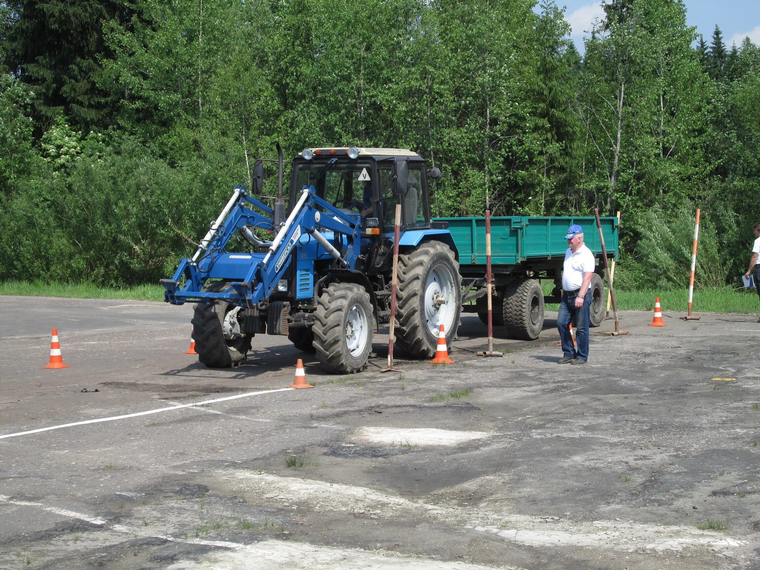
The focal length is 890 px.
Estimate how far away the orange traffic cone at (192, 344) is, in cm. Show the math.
Edge pixels: (192, 330), (184, 353)
Actual span ≈ 39.2 cm
Apparent span = √((192 - 184)² + (353 - 330)²) = 24 px
Depth = focal length · actual span / apparent span = 890 · 39.2 / 24 = 1453.7 cm
